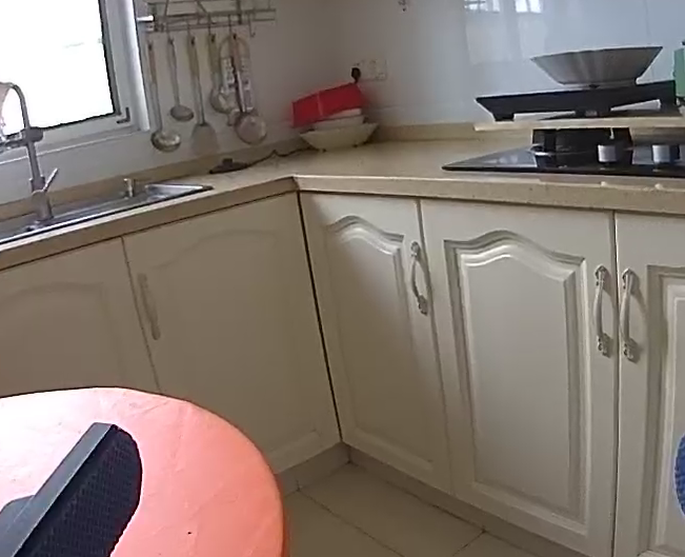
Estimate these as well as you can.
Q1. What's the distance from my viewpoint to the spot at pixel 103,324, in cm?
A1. 126.4 cm

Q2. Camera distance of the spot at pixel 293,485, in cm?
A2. 160.5 cm

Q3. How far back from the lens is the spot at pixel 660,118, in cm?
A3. 84.7 cm

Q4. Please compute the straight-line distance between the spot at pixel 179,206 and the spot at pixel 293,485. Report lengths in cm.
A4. 76.1 cm

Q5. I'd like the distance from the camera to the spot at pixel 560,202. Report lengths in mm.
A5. 916 mm

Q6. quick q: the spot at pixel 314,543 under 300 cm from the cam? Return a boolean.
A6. True

